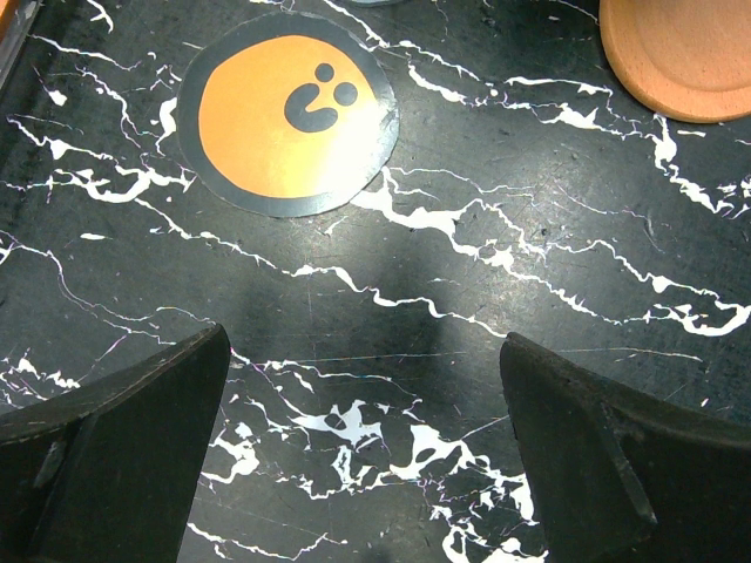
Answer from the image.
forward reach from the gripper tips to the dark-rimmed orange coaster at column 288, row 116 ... 3.7 in
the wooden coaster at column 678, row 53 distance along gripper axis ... 4.1 in
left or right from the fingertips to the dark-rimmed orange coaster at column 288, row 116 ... Left
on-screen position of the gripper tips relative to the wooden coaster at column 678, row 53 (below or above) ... Below
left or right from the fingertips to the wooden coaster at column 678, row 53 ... Right
